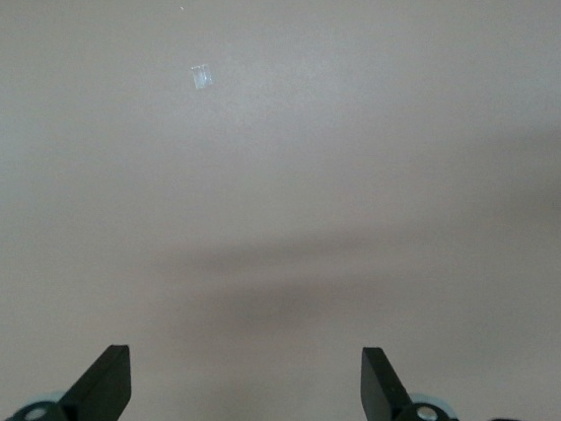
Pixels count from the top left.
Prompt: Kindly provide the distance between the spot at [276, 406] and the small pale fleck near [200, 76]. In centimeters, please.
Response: 51.4

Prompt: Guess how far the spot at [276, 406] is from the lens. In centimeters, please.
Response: 62.5

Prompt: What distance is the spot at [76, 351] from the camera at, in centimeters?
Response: 61.0

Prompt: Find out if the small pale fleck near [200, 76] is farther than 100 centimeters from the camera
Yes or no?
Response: No

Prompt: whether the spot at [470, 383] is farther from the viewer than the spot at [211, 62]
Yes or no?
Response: Yes

